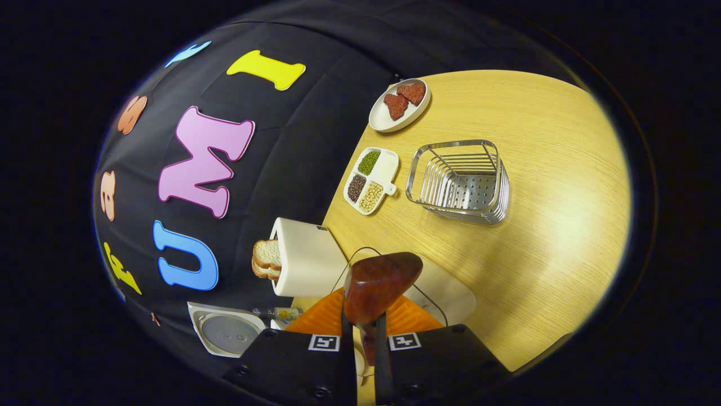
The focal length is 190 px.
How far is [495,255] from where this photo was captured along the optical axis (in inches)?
6.45

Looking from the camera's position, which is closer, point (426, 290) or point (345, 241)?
point (426, 290)

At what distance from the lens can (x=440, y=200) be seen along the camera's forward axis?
0.23 m

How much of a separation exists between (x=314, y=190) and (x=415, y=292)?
0.50m

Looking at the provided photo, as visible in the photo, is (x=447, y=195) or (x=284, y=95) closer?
(x=447, y=195)

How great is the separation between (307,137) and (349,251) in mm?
433

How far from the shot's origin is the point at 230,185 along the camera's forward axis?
0.46m

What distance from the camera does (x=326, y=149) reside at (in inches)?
23.23

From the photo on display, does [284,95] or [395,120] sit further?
[284,95]

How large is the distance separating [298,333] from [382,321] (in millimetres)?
47

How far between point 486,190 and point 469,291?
14.4cm

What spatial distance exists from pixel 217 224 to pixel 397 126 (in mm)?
640

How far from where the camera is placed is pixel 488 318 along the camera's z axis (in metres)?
0.14

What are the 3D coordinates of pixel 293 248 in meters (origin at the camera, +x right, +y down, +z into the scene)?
(-0.136, 0.092, 0.329)

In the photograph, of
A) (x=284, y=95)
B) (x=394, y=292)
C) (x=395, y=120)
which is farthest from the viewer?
(x=284, y=95)

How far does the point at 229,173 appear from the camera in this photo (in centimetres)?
45.0

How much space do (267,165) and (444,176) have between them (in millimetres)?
514

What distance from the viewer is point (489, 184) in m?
0.18

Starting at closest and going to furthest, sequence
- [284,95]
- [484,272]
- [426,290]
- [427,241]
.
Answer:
[484,272], [426,290], [427,241], [284,95]

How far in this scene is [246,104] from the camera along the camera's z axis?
398mm

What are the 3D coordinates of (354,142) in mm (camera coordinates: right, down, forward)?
(-28, -271, 631)

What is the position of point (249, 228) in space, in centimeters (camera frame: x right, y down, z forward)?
(-39.1, 8.4, 53.3)

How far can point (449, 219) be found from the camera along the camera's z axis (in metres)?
0.23
